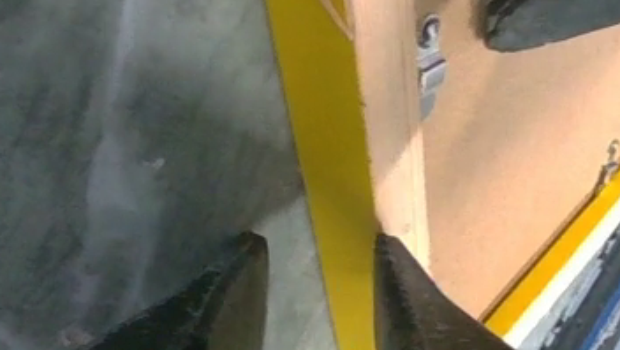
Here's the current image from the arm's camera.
range to the spot at (x=386, y=328): 10 cm
farther of the spot at (x=596, y=150) and the spot at (x=356, y=234): the spot at (x=596, y=150)
depth to the spot at (x=59, y=291): 12 cm
